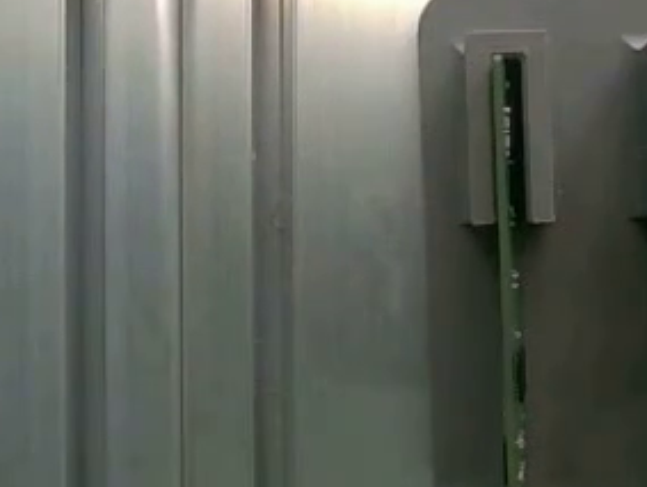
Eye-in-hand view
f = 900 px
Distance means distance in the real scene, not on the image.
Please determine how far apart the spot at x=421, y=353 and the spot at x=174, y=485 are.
~2.3 inches.
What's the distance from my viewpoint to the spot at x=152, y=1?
~7.8 inches.
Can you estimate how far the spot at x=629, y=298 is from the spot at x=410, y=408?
~2.0 inches.
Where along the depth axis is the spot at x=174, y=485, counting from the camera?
~7.9 inches.
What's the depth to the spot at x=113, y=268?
~7.9 inches.
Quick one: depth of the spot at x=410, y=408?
~7.5 inches.
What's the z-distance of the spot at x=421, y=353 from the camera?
~7.4 inches.
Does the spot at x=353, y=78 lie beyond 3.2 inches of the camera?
Yes.
